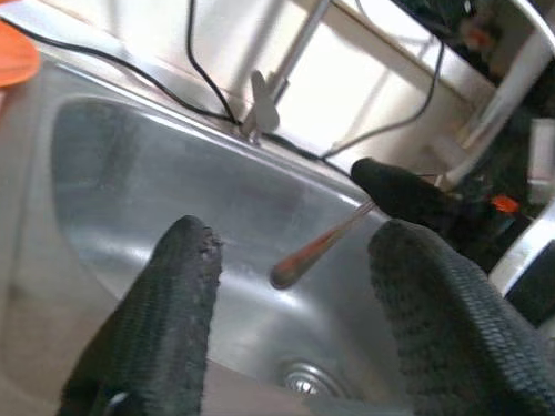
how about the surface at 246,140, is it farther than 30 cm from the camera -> Yes.
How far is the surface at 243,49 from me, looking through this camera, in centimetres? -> 55.8 cm.
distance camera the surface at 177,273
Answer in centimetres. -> 7.6 cm.
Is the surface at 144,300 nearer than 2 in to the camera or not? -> No.
